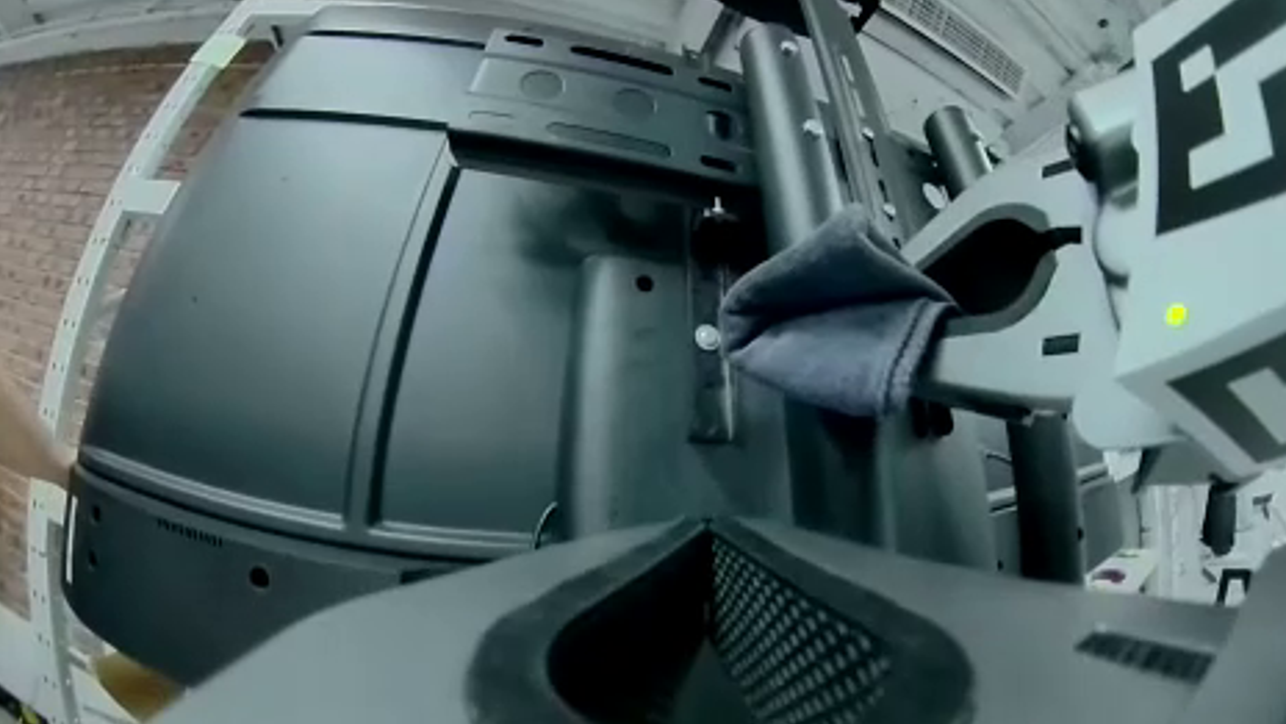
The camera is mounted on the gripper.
<question>Work out how far the grey-blue cloth is from the camera's viewpoint. Give it in centimeters.</question>
<answer>approx. 14.4 centimetres</answer>
<question>Quick one: is the grey-blue cloth under 10 centimetres wide?</question>
<answer>yes</answer>
